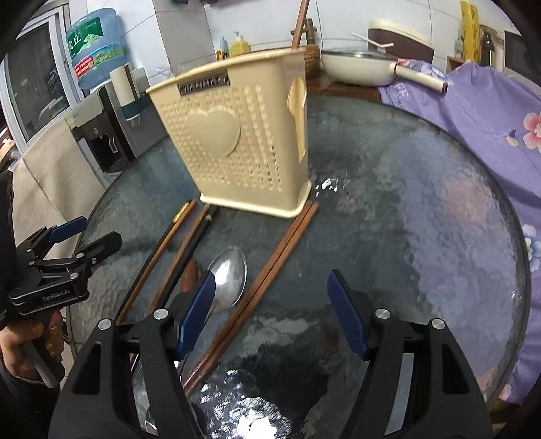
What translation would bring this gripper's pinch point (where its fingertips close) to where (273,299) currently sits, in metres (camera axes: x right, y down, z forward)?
(0.002, 0.030, 0.031)

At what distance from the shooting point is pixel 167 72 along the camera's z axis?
0.650 meters

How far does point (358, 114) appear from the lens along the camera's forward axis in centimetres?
38.4

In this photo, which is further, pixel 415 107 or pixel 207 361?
pixel 415 107

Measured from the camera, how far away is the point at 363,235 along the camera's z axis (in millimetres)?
186

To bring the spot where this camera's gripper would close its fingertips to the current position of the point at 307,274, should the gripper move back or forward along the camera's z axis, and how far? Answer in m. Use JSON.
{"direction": "forward", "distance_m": 0.042}

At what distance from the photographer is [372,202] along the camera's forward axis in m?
0.213

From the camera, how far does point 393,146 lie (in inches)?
11.25

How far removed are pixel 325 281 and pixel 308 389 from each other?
0.090 m

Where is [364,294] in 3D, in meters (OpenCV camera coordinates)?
(0.045, 0.036, 0.087)

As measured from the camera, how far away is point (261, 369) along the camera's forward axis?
12.3 cm

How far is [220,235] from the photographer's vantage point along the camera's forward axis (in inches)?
8.49

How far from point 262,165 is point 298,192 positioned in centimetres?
4.8

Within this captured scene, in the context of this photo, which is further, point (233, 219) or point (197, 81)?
point (233, 219)

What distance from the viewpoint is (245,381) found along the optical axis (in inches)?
4.60

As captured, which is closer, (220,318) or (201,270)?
(220,318)

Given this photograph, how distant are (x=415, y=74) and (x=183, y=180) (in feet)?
2.257

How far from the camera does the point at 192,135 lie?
0.175 m

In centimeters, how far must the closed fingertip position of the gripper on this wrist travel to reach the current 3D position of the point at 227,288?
5.2

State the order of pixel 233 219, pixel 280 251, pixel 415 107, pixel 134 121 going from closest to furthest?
pixel 280 251 < pixel 233 219 < pixel 415 107 < pixel 134 121

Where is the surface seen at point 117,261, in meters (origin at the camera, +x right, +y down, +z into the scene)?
(-0.201, 0.058, 0.216)

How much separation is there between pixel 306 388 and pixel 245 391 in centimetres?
4.4

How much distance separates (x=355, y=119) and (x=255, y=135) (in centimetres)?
31.6

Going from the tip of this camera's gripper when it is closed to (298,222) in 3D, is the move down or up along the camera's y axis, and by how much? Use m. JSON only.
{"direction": "up", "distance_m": 0.032}

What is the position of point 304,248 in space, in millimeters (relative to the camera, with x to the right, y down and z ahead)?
(31, 28, 189)

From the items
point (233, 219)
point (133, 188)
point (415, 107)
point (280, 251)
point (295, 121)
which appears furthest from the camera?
point (415, 107)

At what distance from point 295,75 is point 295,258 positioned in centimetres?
15.2
